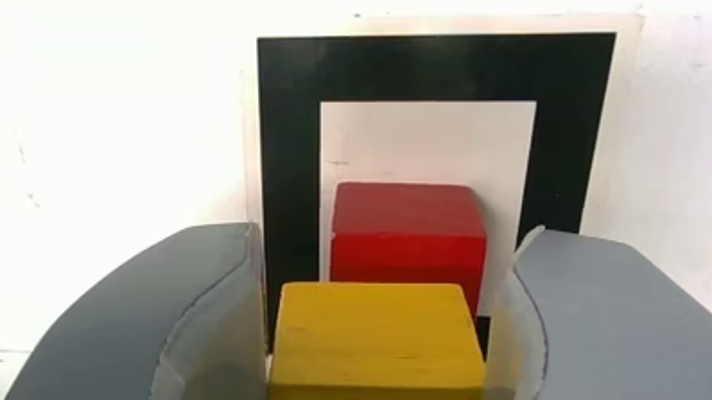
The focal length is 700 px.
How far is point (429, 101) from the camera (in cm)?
20.2
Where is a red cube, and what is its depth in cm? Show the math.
Pixel: (397, 232)
Edges: (333, 232), (485, 253)
Size in pixels = sqrt((485 - 333)**2 + (253 - 232)**2) = 153 px
True size ~ 4.0 cm
Depth = focal length * true size / size in pixels = 700 * 4.0 / 153 = 18.3 cm
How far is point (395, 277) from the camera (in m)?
0.18
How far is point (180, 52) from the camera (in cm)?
20.5
